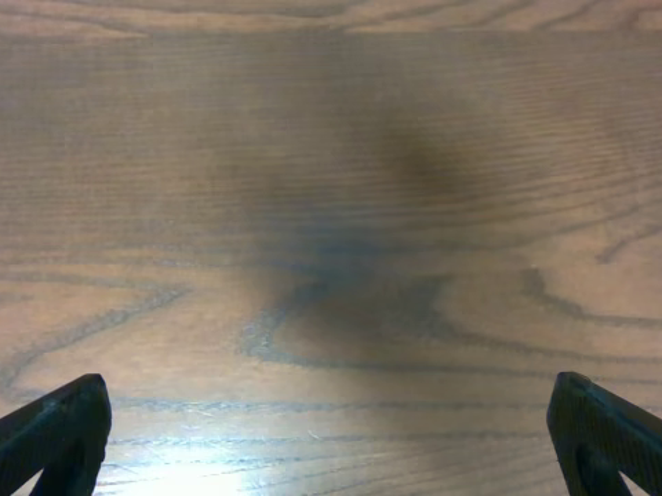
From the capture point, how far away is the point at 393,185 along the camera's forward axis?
0.287 metres

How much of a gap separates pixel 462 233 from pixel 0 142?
29.4 centimetres

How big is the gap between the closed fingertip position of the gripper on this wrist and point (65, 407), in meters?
0.049

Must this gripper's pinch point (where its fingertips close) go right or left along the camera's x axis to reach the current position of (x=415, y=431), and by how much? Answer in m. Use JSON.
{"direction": "right", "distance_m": 0.048}

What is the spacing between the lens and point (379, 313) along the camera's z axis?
0.264 metres

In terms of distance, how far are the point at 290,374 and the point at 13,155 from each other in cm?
21.8

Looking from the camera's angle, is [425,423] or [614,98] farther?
[614,98]

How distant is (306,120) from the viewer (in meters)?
0.295

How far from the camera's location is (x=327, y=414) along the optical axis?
24.7 centimetres

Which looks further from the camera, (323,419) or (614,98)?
(614,98)

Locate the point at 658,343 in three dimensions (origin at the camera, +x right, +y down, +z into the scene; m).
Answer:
(0.199, 0.058, 0.273)

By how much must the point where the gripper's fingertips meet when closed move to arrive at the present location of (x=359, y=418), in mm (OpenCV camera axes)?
(17, 60, 153)

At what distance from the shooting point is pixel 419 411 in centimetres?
25.1

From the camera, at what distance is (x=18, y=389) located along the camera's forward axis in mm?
237

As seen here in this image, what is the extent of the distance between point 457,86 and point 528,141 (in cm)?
6.2

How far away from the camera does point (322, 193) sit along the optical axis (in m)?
0.282

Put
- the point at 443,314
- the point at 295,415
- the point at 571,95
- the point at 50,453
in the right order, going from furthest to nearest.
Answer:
1. the point at 571,95
2. the point at 443,314
3. the point at 295,415
4. the point at 50,453

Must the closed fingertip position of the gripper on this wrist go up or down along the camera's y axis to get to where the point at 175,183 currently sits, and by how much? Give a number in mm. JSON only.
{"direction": "up", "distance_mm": 74}

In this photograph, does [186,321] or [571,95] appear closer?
[186,321]

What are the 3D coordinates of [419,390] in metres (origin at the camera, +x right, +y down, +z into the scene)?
(0.050, 0.081, 0.254)

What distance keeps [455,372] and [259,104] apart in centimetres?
20.8

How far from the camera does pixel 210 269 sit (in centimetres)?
26.3

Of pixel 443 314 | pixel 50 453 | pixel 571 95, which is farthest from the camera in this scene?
pixel 571 95

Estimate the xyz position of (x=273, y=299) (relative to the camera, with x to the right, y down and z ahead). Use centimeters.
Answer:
(-3.3, 3.0, 26.1)

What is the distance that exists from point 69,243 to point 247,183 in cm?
11.0

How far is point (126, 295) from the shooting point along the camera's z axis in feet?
0.837

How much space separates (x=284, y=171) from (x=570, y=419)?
226 millimetres
